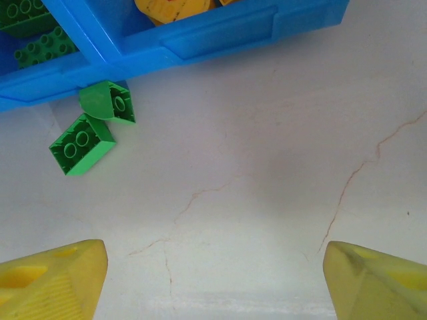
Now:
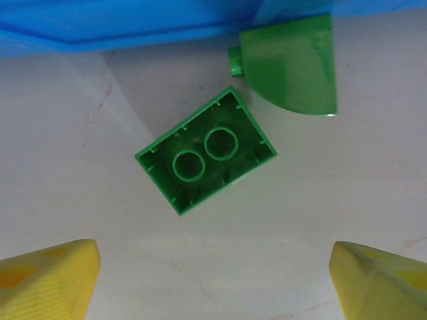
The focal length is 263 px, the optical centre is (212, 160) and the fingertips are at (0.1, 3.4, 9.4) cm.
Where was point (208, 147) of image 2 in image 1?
[78, 141]
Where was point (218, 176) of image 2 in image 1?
[80, 153]
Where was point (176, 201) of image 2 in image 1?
[65, 167]
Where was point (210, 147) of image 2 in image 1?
[78, 140]
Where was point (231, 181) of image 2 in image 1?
[85, 155]
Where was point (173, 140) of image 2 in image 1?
[67, 140]
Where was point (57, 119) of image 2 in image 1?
[29, 140]
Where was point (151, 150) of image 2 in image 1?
[55, 144]
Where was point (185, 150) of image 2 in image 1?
[69, 143]
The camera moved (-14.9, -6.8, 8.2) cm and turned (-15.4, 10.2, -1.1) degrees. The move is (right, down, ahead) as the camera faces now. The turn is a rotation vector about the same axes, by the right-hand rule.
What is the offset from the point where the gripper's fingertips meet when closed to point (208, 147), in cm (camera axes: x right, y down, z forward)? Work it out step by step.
Match in image 1: (78, 141)
Lens distortion: small
Without the rotation = (78, 141) rotated by (15.4, -10.2, 1.1) degrees = (2, 56)
Parallax in x = 2 - 208 = -206 px
Pixels from centre = 2 - 212 = -210 px
Depth = (focal length × move right - pixels from centre × move ahead) / parallax = (263 × (-14.9) - (-210) × 8.2) / (-206) = (-3918.7 - (-1722)) / (-206) = -2196.7 / (-206) = 10.7 cm
Right of the camera = (x - centre x) × depth / focal length = (208 - 212) × 10.7 / 263 = -0.2 cm
Down from the camera = (y - centre y) × depth / focal length = (147 - 160) × 10.7 / 263 = -0.5 cm
Offset = (right, down, depth) - fingertips = (-0.2, -0.5, 10.7) - (0.1, 3.4, 9.4) = (-0.3, -3.9, 1.3) cm
Between the fingers? no
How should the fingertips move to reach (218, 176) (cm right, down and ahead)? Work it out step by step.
Match in image 1: (80, 153)
Lens distortion: small
Without the rotation = (80, 153) rotated by (15.4, -10.2, 1.1) degrees = (7, 71)
Parallax in x = 7 - 218 = -211 px
Pixels from centre = 7 - 212 = -205 px
Depth = (focal length × move right - pixels from centre × move ahead) / parallax = (263 × (-14.9) - (-205) × 8.2) / (-211) = (-3918.7 - (-1681)) / (-211) = -2237.7 / (-211) = 10.6 cm
Right of the camera = (x - centre x) × depth / focal length = (218 - 212) × 10.6 / 263 = 0.2 cm
Down from the camera = (y - centre y) × depth / focal length = (176 - 160) × 10.6 / 263 = 0.6 cm
Offset = (right, down, depth) - fingertips = (0.2, 0.6, 10.6) - (0.1, 3.4, 9.4) = (0.1, -2.8, 1.2) cm
Between the fingers? no
